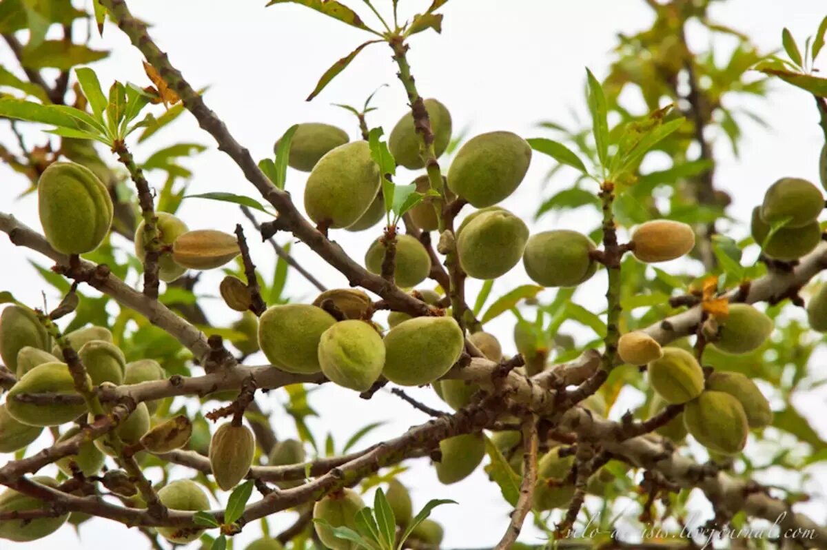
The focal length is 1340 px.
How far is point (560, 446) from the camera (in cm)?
67.5
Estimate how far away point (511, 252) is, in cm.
54.9
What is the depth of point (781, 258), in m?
0.646
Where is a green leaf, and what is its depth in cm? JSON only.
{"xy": [599, 117], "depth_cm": 60.6}
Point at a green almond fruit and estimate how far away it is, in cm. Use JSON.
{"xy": [80, 211], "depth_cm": 50.1}
